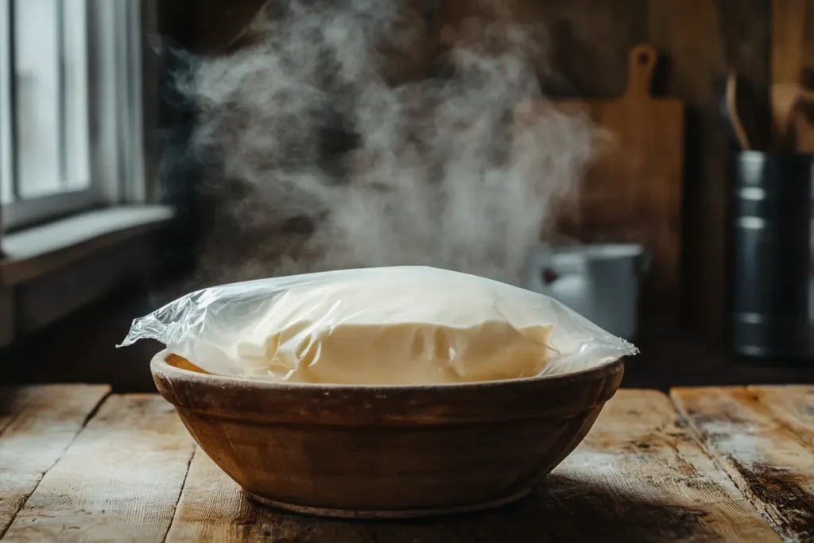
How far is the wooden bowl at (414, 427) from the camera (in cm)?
62.4
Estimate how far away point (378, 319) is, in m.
0.67
